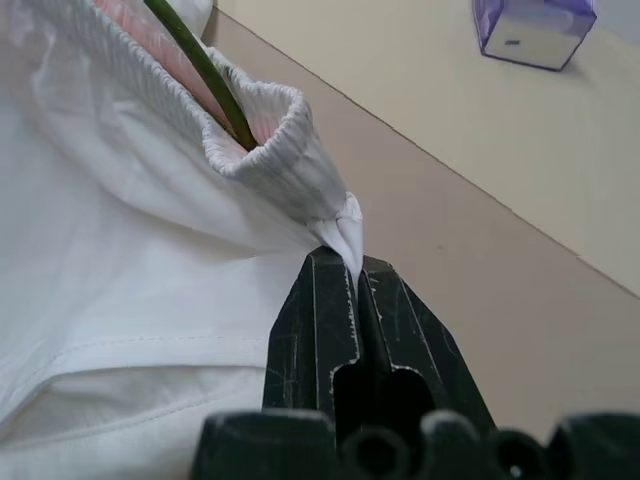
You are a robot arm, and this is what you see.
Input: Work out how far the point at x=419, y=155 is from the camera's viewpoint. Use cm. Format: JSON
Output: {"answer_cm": 31}
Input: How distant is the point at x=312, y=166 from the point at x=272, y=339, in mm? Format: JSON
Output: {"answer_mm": 34}
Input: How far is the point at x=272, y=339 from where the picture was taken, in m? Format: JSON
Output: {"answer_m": 0.06}
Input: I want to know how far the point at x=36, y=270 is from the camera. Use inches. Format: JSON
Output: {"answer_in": 7}
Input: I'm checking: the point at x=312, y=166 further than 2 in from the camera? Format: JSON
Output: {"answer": true}
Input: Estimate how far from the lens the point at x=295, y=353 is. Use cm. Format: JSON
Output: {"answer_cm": 6}
